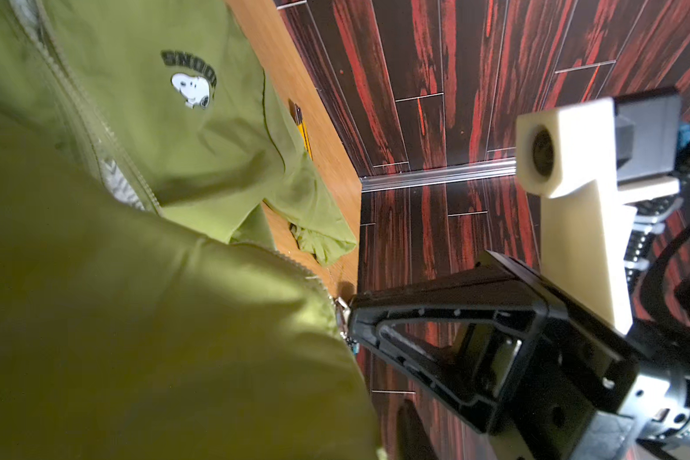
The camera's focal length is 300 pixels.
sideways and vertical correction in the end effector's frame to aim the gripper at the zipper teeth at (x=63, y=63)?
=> Left: 19.4 cm, up: 10.2 cm.
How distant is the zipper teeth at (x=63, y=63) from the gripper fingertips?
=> 26.8 cm.
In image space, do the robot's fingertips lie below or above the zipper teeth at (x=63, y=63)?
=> Below.
